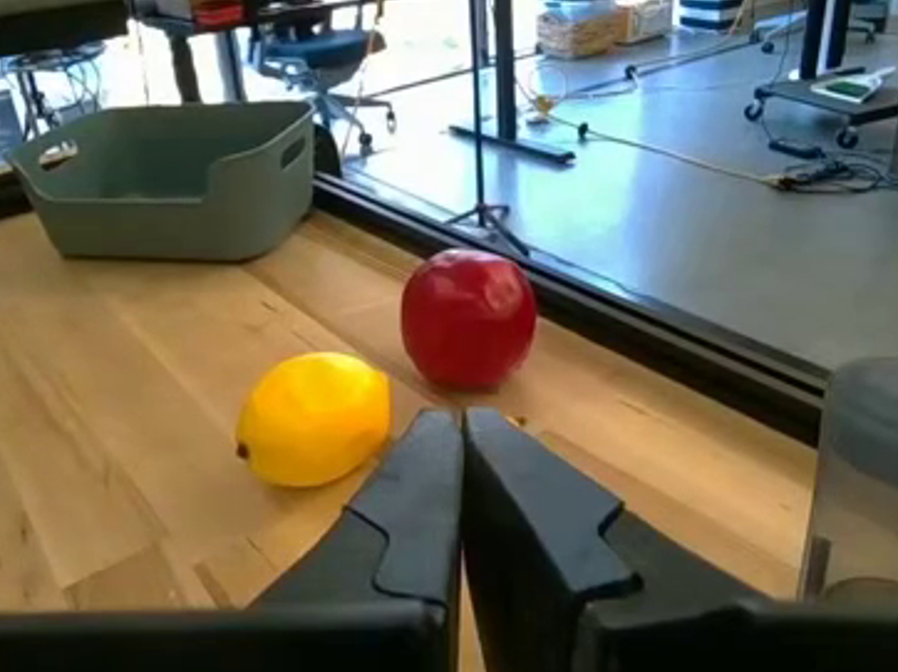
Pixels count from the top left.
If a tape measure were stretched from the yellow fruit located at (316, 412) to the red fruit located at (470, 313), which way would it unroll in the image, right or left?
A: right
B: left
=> A
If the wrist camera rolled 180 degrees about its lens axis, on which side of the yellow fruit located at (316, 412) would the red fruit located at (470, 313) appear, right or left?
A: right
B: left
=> B
